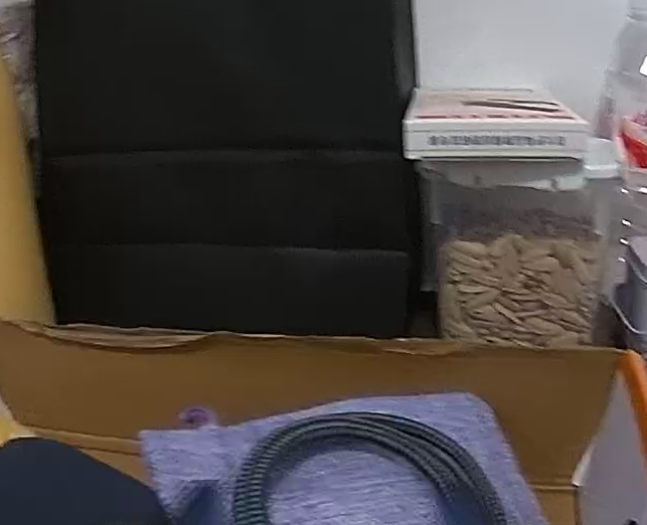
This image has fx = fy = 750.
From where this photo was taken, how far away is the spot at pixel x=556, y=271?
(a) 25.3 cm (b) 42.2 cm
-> b
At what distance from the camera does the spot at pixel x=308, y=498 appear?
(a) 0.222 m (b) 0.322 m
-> a
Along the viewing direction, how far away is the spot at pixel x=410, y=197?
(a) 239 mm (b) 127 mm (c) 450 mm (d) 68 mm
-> c
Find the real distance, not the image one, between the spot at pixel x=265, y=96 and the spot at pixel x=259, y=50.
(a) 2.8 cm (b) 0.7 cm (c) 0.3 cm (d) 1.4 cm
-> a
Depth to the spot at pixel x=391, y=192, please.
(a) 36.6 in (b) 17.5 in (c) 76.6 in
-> b
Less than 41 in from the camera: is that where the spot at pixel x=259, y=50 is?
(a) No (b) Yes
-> b
